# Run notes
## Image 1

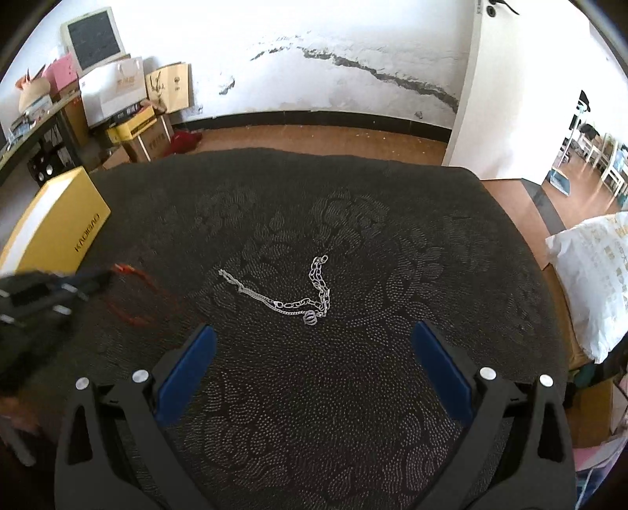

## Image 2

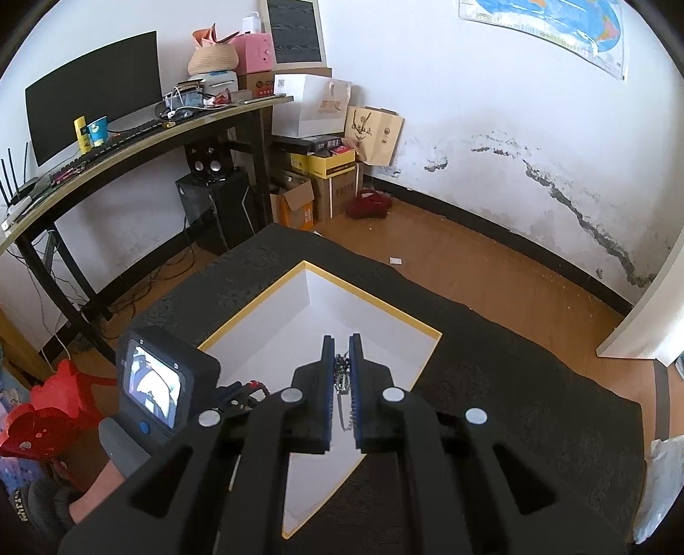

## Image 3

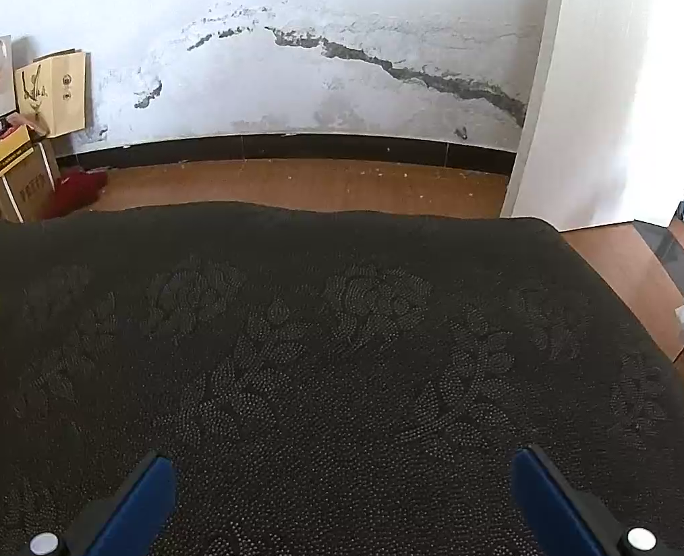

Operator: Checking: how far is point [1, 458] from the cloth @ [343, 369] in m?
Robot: I'd say 0.281 m.
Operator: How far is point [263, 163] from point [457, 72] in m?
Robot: Close to 0.820 m.
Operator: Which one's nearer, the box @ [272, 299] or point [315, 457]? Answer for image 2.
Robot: Point [315, 457] is closer.
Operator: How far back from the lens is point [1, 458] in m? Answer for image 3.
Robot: I'd say 0.210 m.
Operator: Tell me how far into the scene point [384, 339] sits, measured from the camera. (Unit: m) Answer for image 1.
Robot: I'd estimate 0.192 m.
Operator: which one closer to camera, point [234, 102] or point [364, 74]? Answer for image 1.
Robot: Point [364, 74], by the look of it.
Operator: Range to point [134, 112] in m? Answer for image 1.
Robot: The camera is 0.923 m from point [134, 112].
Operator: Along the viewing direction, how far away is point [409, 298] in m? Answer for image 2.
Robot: Point [409, 298] sits about 0.515 m away.
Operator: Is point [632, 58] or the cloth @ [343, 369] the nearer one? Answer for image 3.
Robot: That's the cloth @ [343, 369].
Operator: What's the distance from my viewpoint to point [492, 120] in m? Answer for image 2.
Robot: Looks like 1.042 m.
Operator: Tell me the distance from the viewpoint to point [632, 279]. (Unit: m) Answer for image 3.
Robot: It's roughly 1.131 m from the lens.
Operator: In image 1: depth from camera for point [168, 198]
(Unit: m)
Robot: Approximately 0.318 m.
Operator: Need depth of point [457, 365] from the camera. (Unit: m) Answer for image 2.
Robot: 0.404 m from the camera.
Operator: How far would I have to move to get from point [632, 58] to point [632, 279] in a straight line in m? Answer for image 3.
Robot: Around 0.727 m, point to point.
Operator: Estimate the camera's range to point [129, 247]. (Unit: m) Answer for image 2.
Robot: It's about 1.039 m away.
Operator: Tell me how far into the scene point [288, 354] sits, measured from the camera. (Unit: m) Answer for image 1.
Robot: Roughly 0.188 m from the viewpoint.
